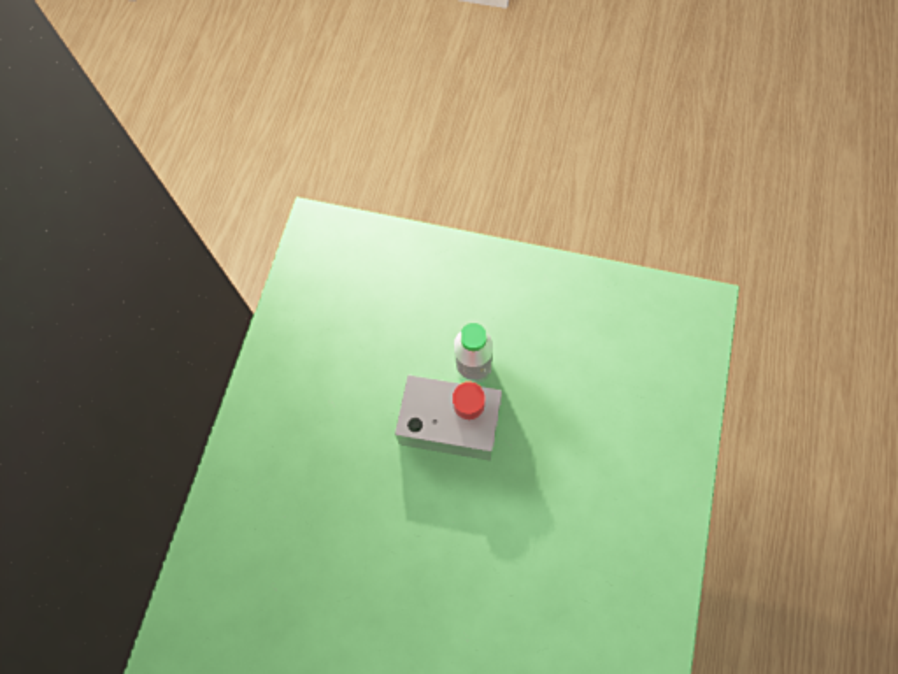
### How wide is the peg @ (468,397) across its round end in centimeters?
4

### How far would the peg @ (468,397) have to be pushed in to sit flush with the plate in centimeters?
3

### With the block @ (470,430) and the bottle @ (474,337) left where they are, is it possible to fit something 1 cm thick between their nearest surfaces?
yes

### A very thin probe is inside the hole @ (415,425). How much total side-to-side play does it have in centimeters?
2

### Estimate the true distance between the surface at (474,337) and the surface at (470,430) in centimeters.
11

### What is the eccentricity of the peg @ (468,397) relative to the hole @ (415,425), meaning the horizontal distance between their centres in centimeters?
7

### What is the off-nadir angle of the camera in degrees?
21

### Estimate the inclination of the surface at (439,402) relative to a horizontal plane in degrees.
0

